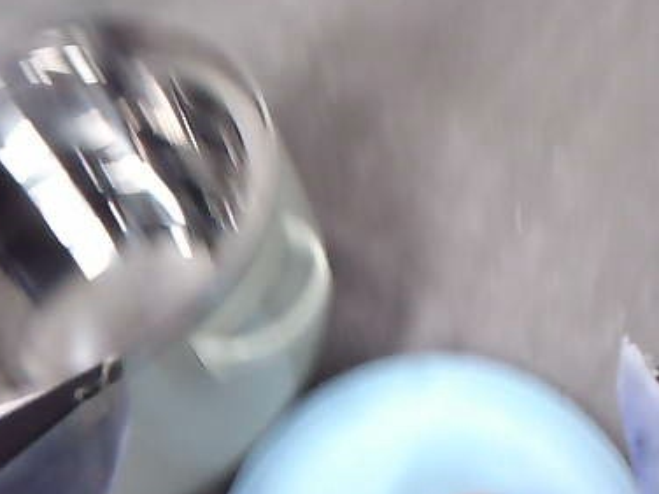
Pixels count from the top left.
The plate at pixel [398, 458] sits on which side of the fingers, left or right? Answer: right
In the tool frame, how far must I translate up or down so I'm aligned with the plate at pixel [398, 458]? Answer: down: 0.18 m
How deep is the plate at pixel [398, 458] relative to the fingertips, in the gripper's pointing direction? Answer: 0.22 m
